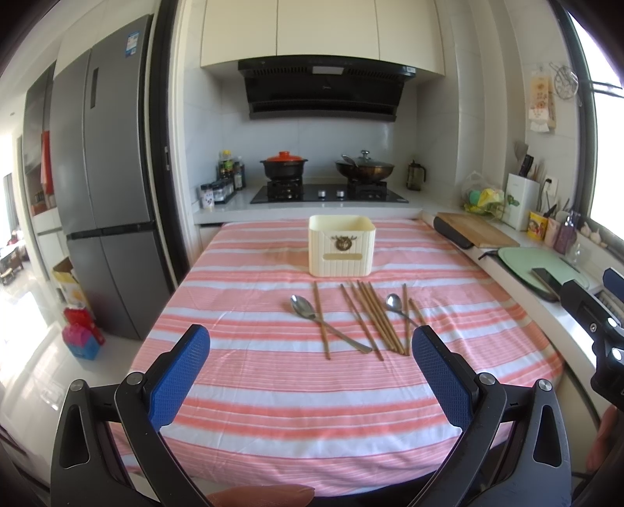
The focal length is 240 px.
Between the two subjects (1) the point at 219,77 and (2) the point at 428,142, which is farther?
(2) the point at 428,142

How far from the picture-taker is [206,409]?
0.278 m

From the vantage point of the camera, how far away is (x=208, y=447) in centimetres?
22.3

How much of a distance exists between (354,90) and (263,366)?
1.386 m

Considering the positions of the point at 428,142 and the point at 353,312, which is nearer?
the point at 353,312

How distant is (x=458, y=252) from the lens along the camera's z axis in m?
0.731

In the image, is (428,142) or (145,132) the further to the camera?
(428,142)

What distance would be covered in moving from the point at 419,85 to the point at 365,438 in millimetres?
1766

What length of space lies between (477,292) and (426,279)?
153 millimetres

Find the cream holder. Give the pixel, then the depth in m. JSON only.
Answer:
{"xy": [341, 246], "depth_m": 0.572}

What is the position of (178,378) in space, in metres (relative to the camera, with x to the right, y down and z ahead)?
(-0.052, 0.047, 0.076)

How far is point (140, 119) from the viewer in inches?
27.42

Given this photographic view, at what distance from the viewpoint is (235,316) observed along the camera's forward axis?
478 millimetres

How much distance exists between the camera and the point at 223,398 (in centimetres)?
30.0

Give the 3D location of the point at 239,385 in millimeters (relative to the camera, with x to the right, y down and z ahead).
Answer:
(-109, 197, 324)

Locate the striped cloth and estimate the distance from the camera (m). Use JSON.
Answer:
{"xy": [272, 394], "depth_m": 0.314}

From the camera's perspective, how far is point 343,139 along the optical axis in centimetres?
138.9

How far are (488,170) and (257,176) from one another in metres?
1.374

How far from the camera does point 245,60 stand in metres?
0.834
